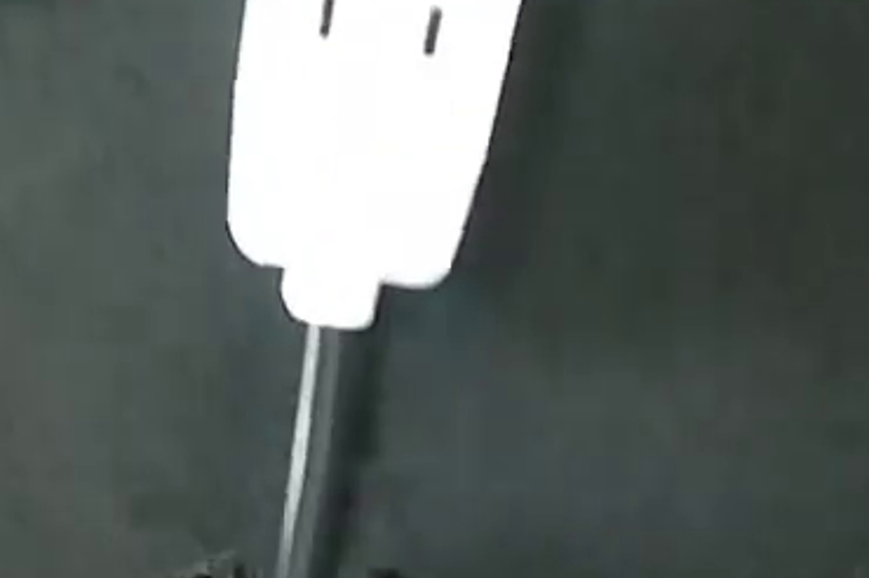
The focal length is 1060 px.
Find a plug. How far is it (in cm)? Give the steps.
Position in the image: (381, 8)
Edge pixels: (235, 83), (493, 117)
Apparent span = sqrt((493 - 235)^2 + (117 - 83)^2) = 260 px
Physical span ≈ 3.0 cm
Distance from the camera = focal length * physical span / apparent span = 1060 * 3.0 / 260 = 12.2 cm
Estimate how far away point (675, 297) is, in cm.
15.2
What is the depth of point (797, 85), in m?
0.138
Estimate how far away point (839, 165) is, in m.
0.143
